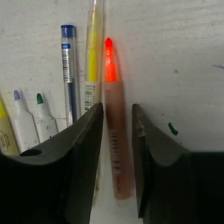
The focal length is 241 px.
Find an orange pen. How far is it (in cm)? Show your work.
Pixel: (115, 141)
Endpoints: (109, 37), (122, 199)
Span in the image = √((122 - 109)² + (199 - 37)²) = 163 px
Actual span ≈ 10.6 cm
Depth = focal length · actual span / span in the image = 241 · 10.6 / 163 = 15.7 cm
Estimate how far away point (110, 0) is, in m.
0.147
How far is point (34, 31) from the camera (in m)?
0.171
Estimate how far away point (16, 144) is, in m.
0.194
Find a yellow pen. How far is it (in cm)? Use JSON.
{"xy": [93, 43], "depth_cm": 14.8}
